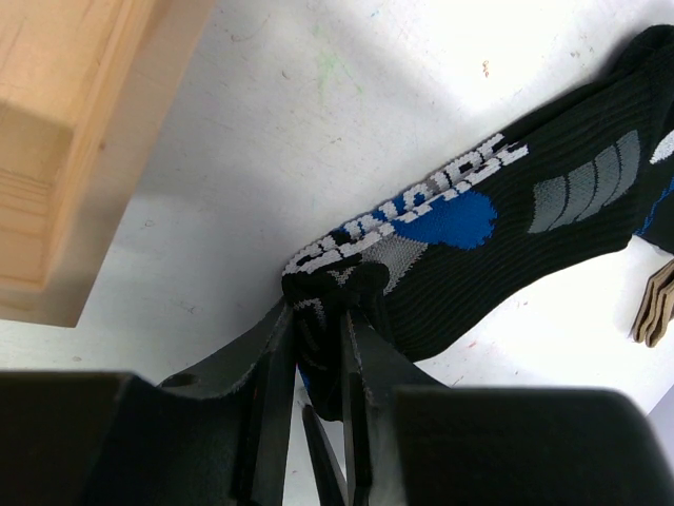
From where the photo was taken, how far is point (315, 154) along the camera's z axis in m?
0.129

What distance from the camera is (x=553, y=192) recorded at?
0.168m

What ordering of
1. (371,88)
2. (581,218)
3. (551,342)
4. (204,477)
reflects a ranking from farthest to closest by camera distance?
(551,342) → (581,218) → (371,88) → (204,477)

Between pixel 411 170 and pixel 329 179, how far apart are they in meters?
0.034

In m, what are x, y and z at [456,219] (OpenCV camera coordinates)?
(0.045, -0.013, 0.154)

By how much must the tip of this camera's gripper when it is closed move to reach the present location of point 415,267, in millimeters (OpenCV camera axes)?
(36, -13, 7)

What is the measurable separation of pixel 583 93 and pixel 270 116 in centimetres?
13.1

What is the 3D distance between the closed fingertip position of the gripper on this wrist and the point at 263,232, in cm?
3.4

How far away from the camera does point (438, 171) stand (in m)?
0.158

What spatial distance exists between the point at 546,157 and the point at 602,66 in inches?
2.15

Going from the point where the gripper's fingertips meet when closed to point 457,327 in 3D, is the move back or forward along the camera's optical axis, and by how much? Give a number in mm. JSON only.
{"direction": "forward", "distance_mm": 32}

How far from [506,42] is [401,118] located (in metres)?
0.048

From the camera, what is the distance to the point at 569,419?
0.033 m

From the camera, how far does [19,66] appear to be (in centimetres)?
8.4

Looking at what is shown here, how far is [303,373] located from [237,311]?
32 millimetres

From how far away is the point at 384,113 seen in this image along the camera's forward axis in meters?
0.134

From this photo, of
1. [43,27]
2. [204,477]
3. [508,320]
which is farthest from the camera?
[508,320]

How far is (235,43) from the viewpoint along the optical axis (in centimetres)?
10.4

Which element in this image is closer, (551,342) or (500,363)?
(500,363)

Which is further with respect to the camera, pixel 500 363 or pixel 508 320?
pixel 500 363

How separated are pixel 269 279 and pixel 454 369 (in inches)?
5.58

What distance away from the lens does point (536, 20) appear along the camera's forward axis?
5.75 inches

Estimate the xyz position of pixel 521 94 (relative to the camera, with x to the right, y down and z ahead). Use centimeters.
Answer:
(7.3, -6.3, 15.9)

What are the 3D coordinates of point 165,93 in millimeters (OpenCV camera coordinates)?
(-24, -23, 59)

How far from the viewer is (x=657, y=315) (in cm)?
33.1

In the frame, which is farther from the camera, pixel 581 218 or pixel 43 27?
pixel 581 218

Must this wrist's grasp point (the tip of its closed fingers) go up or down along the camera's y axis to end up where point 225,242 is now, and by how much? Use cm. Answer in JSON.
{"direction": "up", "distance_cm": 2.2}
